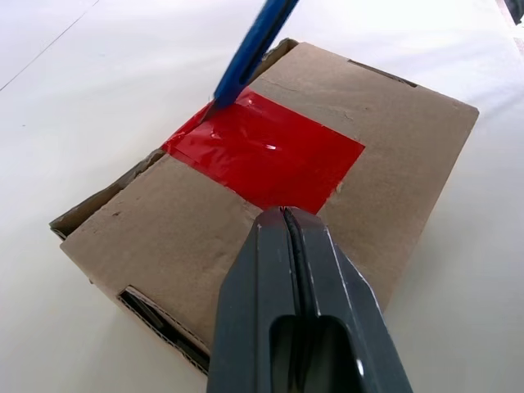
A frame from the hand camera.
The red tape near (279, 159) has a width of 62 millimetres.
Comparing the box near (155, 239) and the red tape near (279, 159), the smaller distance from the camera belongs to the box.
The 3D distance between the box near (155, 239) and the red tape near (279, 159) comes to 50 millimetres.
